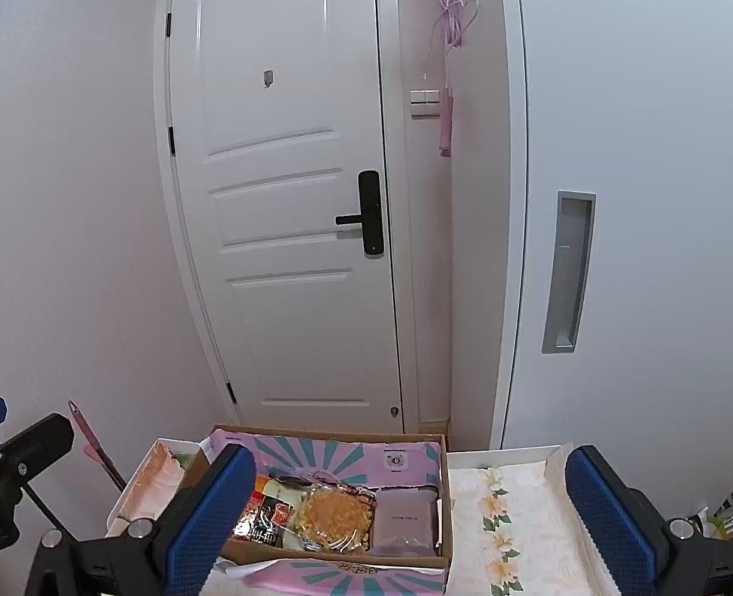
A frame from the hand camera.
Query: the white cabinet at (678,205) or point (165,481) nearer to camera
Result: The white cabinet at (678,205)
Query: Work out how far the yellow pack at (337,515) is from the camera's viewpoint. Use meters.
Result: Around 0.367 meters
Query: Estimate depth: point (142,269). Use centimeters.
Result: Around 108.3 centimeters
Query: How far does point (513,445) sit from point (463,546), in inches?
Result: Around 7.1 inches
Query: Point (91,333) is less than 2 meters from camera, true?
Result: Yes
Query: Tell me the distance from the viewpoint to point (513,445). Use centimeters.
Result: Around 47.3 centimeters
